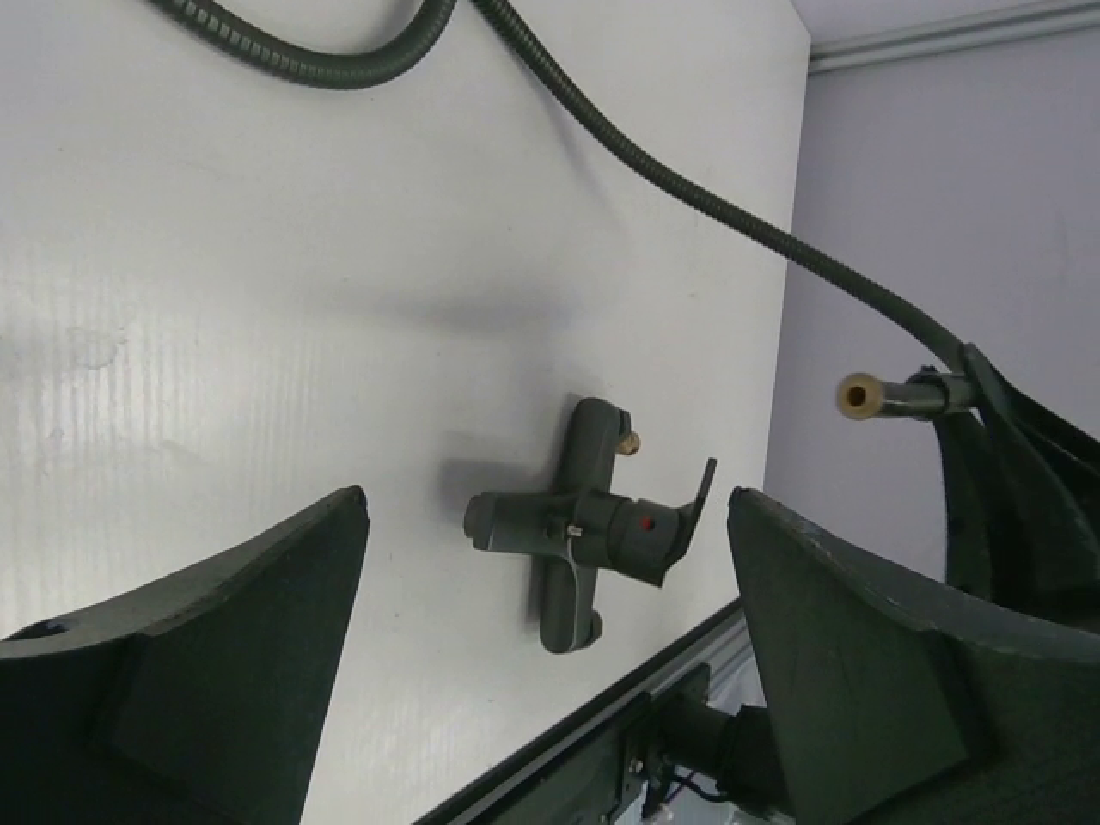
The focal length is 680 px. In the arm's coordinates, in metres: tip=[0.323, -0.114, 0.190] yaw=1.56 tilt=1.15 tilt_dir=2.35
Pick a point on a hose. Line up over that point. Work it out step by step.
Hose: at (219, 26)
Spot straight below the gripper: (145, 424)
Offset right in the picture: about 0.033 m
Offset up in the picture: about 0.141 m
Picture right, in the arm's axes = (cos(yaw), sin(yaw)) = (cos(1.56), sin(1.56)) = (0.011, 1.000)
Picture up, in the arm's axes = (-sin(yaw), cos(yaw)) = (-1.000, 0.011)
Move = offset right * picture right + offset up * picture up = 0.033 * (0.011, 1.000) + 0.141 * (-1.000, 0.011) = (-0.141, 0.035) m
New position = tip + move = (0.323, -0.114) + (-0.141, 0.035) = (0.182, -0.079) m
Distance to move = sqrt((-0.141)^2 + 0.035^2) = 0.145 m
Lined up to begin with (within 0.02 m)? 0.145 >= 0.02, so no
